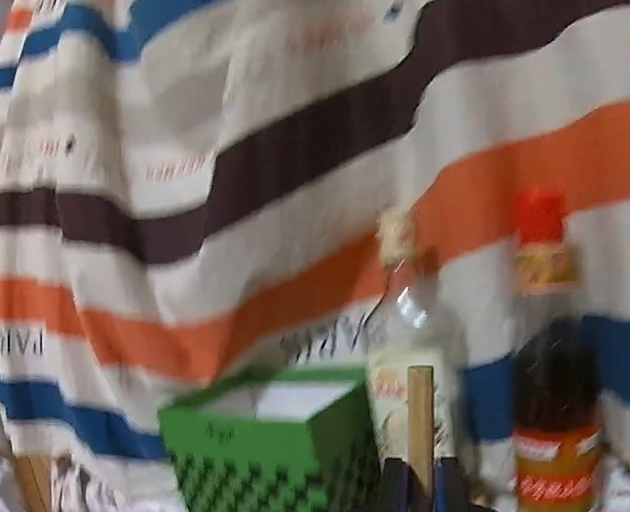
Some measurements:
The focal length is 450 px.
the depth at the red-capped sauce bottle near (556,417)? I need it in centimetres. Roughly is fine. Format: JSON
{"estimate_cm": 24}
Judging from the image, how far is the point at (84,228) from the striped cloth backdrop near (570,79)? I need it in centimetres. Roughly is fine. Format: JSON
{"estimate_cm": 47}
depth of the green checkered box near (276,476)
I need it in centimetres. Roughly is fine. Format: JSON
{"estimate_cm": 30}
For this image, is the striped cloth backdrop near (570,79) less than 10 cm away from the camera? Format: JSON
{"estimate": false}
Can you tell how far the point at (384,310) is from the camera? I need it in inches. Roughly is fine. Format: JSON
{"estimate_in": 12}
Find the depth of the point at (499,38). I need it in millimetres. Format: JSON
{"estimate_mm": 292}
